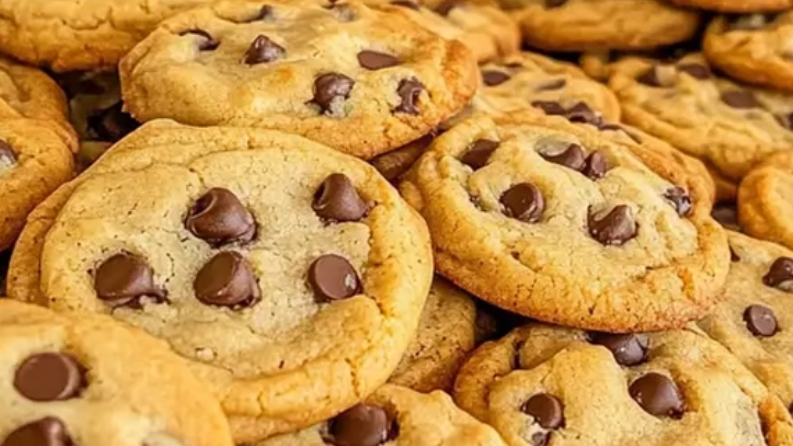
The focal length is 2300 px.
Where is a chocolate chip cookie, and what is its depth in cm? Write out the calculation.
Position in the image: (239, 263)
Edge pixels: (36, 213), (420, 311)
Span in pixels = √((420 − 36)² + (311 − 213)²) = 396 px
True span ≈ 8.2 cm
Depth = focal length × true span ÷ span in pixels = 2300 × 8.2 ÷ 396 = 47.6 cm
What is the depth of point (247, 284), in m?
0.47
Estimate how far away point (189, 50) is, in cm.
52.6
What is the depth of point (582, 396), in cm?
49.0
